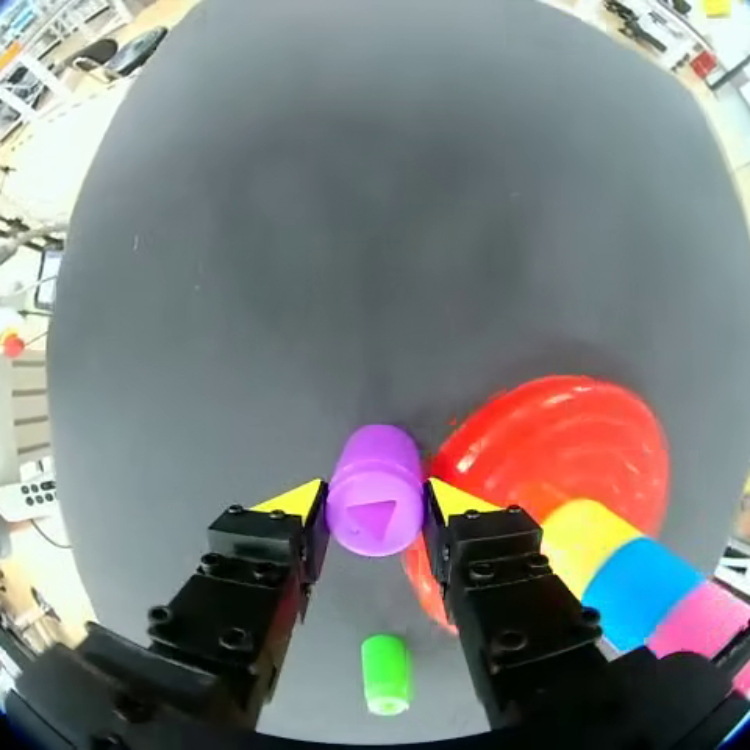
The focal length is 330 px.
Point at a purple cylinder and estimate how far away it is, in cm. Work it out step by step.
Pixel: (377, 485)
Edges: (328, 490), (421, 490)
Span in pixels = 421 - 328 = 93 px
Physical span ≈ 2.6 cm
Distance from the camera = focal length × physical span / span in pixels = 330 × 2.6 / 93 = 9.2 cm
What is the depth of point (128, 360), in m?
0.148
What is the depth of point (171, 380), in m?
0.150
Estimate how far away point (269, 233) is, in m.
0.150
